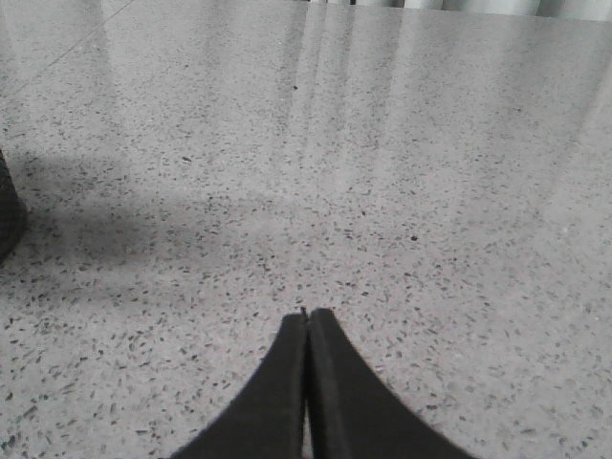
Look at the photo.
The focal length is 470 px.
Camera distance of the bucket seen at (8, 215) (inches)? 7.6 in
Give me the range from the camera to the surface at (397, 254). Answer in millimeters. 206 mm
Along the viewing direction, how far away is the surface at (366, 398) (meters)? 0.075 m
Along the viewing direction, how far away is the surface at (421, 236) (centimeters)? 21.7 cm
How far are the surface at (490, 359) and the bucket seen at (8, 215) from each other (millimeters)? 196 mm
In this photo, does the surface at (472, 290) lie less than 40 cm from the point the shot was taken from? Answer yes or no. yes
